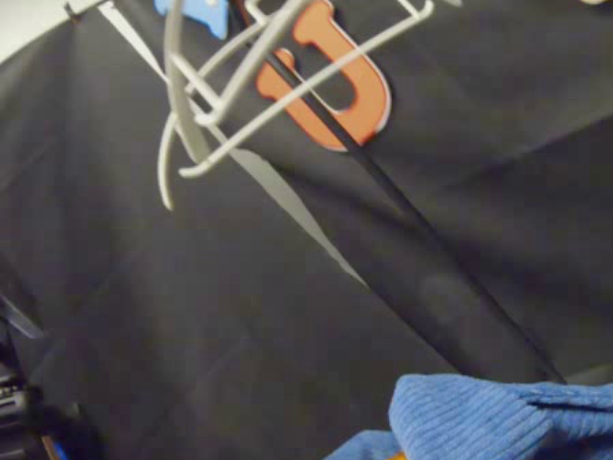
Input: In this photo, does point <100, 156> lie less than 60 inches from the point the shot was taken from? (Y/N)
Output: Y.
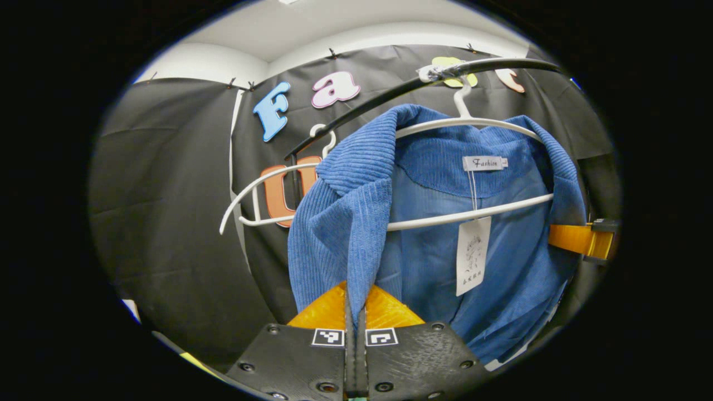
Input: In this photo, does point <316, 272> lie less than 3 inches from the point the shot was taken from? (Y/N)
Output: N.
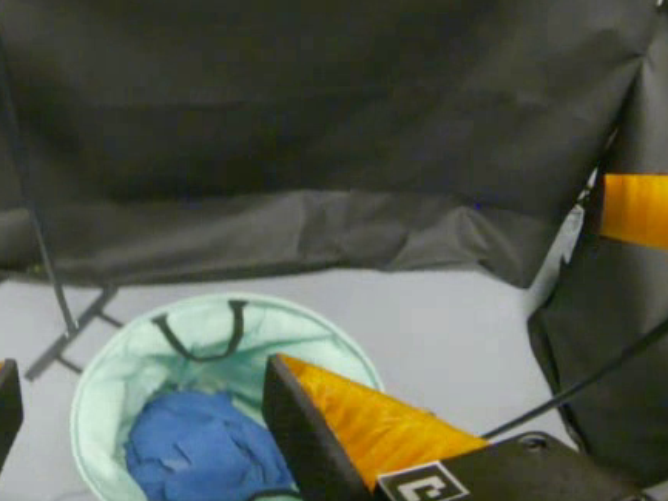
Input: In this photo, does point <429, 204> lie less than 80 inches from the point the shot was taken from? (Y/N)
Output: Y.
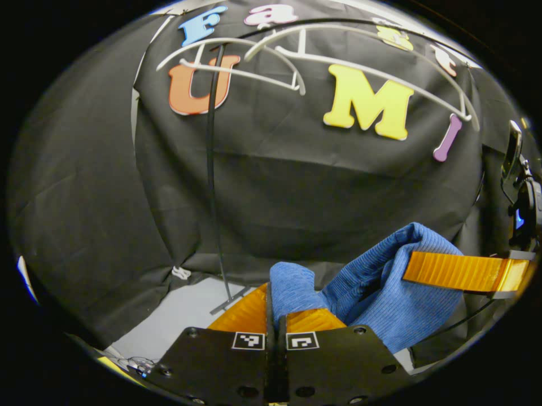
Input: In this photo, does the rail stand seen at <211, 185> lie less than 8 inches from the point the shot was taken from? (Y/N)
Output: N.
